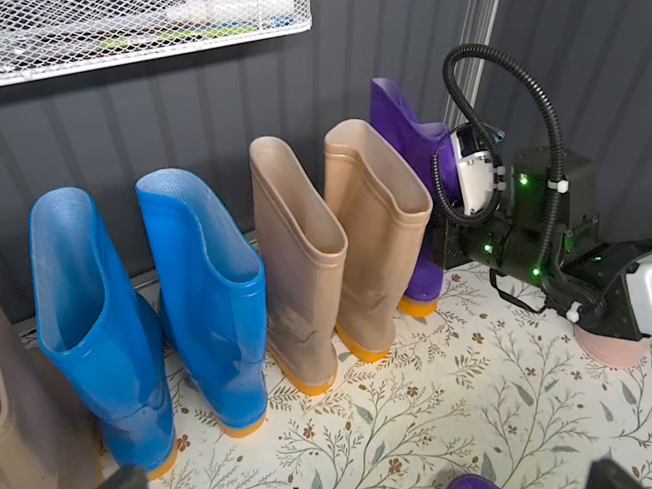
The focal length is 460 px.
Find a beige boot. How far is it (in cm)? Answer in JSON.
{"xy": [374, 193], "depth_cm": 45.1}
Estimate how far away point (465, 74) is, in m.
0.841
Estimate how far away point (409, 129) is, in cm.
51.4
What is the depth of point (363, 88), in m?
0.755
